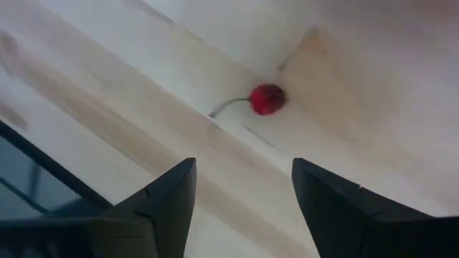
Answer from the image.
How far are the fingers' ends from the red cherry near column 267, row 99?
2.0 inches
